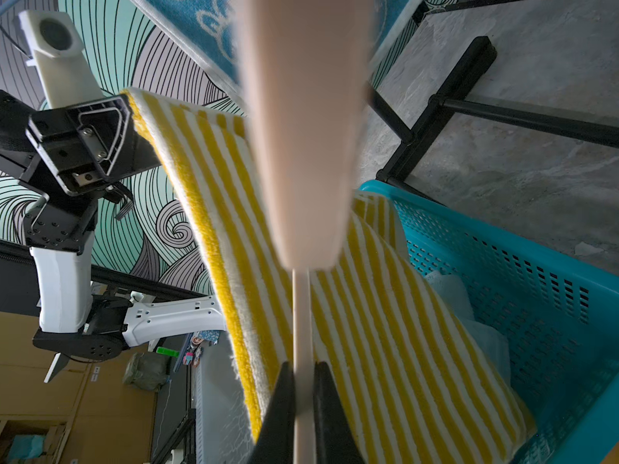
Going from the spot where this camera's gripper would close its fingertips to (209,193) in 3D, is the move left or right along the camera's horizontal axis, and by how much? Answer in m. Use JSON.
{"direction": "left", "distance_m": 0.064}

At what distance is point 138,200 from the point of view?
0.653 metres

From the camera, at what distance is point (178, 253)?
2.521ft

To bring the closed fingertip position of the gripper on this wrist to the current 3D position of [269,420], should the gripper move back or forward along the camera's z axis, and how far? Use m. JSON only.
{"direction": "back", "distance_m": 0.026}

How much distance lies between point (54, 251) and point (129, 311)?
0.630 feet

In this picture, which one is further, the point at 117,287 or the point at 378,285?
the point at 117,287

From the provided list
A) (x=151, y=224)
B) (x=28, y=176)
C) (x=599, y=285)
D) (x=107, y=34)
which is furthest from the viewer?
(x=151, y=224)

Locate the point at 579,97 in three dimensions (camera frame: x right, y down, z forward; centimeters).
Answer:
(35.7, -16.7, 35.7)

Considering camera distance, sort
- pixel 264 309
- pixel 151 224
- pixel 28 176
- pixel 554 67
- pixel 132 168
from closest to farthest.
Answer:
pixel 264 309
pixel 132 168
pixel 28 176
pixel 554 67
pixel 151 224

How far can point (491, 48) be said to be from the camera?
462 mm

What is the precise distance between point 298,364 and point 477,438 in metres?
0.203

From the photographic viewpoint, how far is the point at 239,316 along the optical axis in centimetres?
14.2

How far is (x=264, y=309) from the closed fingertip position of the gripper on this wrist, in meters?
0.057

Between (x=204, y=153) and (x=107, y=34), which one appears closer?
(x=204, y=153)

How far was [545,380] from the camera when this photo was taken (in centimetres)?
28.4

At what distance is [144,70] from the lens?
53.7cm

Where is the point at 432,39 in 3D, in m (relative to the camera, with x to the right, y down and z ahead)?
(0.284, -0.418, 0.612)

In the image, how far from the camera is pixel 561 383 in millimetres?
275

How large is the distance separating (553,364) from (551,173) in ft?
0.721

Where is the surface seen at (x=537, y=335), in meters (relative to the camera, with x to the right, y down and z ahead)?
(0.253, 0.108, 0.302)

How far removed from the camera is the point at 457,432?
0.199m

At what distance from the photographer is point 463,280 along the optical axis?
36.3cm

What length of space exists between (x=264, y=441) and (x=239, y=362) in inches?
3.11

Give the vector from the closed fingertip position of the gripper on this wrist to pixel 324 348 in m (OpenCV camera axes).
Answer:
(0.013, 0.023, 0.081)

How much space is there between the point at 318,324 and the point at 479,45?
537 mm

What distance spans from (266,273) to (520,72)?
1.722ft

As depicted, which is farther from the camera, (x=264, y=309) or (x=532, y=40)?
(x=532, y=40)
